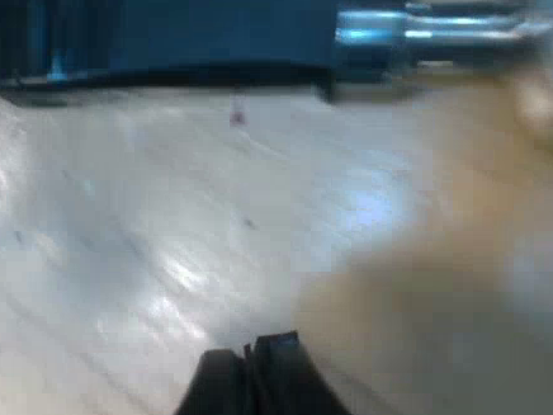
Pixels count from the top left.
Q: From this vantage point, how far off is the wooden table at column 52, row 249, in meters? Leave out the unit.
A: 0.176
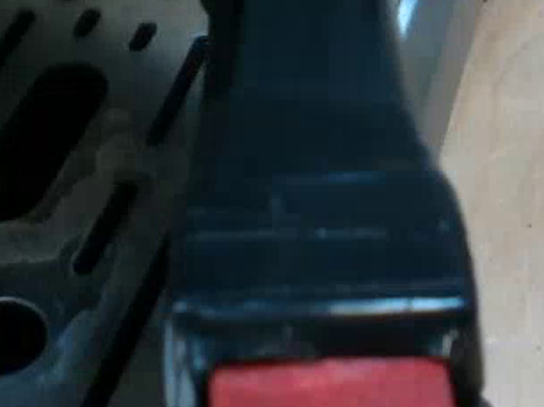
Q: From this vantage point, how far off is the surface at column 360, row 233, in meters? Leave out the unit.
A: 0.092
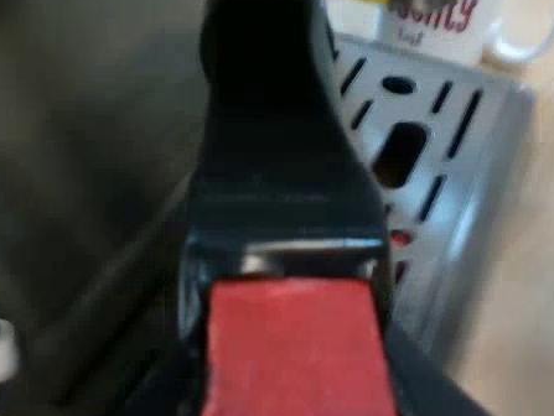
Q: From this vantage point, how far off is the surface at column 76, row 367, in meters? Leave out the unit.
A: 0.250
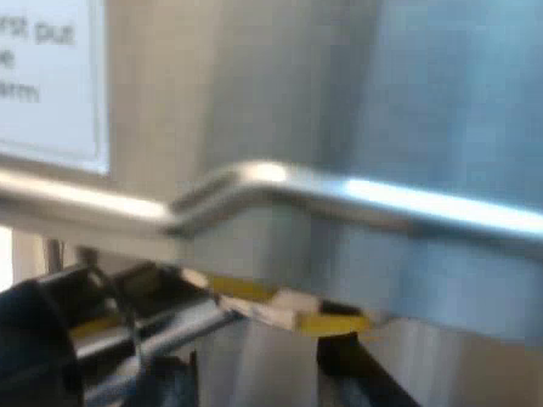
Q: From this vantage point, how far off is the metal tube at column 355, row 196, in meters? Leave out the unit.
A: 0.078
